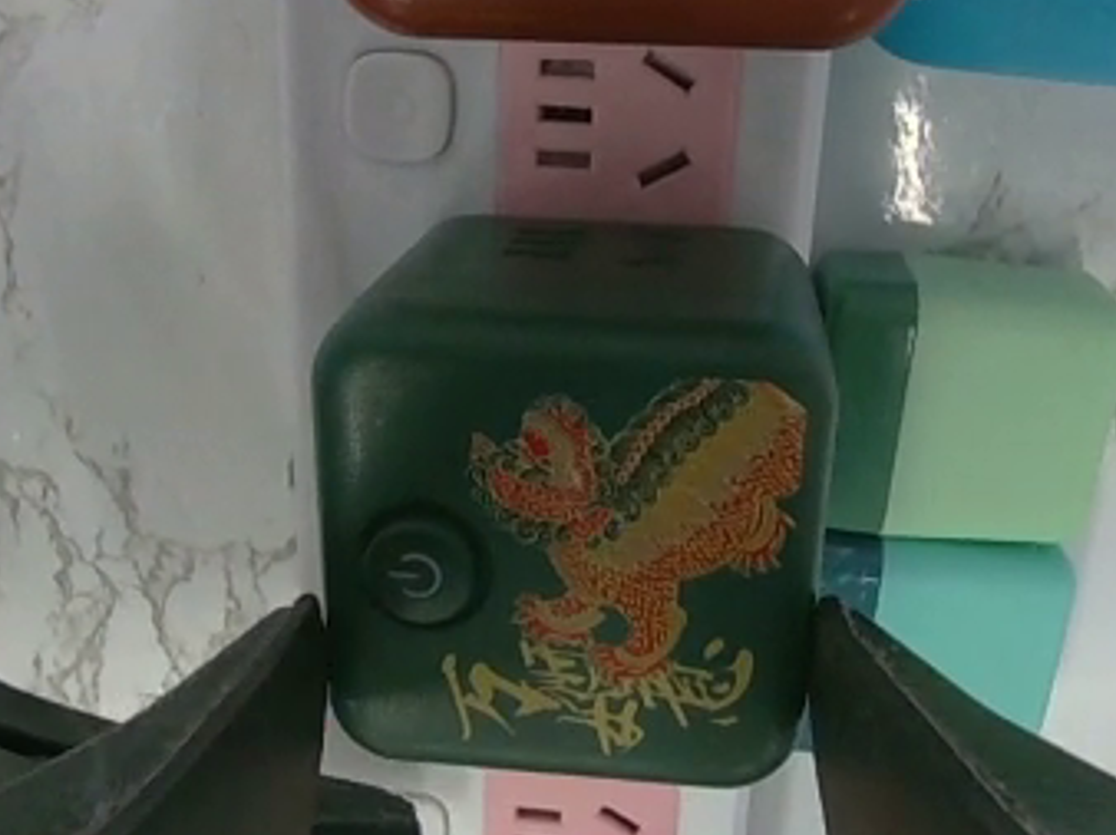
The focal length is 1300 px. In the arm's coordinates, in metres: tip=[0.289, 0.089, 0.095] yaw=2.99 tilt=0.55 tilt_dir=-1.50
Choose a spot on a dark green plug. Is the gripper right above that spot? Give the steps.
Dark green plug: pixel (562, 536)
Spot straight below the gripper: (565, 638)
Gap right in the picture ≈ 0.002 m
Gap up in the picture ≈ 0.015 m
Picture right, in the arm's axes = (cos(yaw), sin(yaw)) = (cos(2.99), sin(2.99)) = (-0.989, 0.151)
Picture up, in the arm's axes = (-sin(yaw), cos(yaw)) = (-0.151, -0.989)
Move = gap right · picture right + gap up · picture up = 0.002 · (-0.989, 0.151) + 0.015 · (-0.151, -0.989) = (-0.004, -0.015) m
New position = tip + move = (0.289, 0.089) + (-0.004, -0.015) = (0.285, 0.074) m
Distance to move = √((-0.004)² + (-0.015)²) = 0.016 m
Lined up (within 0.02 m)? 0.016 < 0.02, so yes
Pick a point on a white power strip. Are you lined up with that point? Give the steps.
White power strip: pixel (761, 110)
Spot straight below the gripper: (565, 638)
Gap right in the picture ≈ 0.021 m
Gap up in the picture ≈ 0.056 m
Picture right, in the arm's axes = (cos(yaw), sin(yaw)) = (cos(2.99), sin(2.99)) = (-0.989, 0.151)
Picture up, in the arm's axes = (-sin(yaw), cos(yaw)) = (-0.151, -0.989)
Move = gap right · picture right + gap up · picture up = 0.021 · (-0.989, 0.151) + 0.056 · (-0.151, -0.989) = (-0.029, -0.052) m
New position = tip + move = (0.289, 0.089) + (-0.029, -0.052) = (0.260, 0.037) m
Distance to move = √((-0.029)² + (-0.052)²) = 0.060 m
Lined up (within 0.02 m)? 0.060 ≥ 0.02, so no
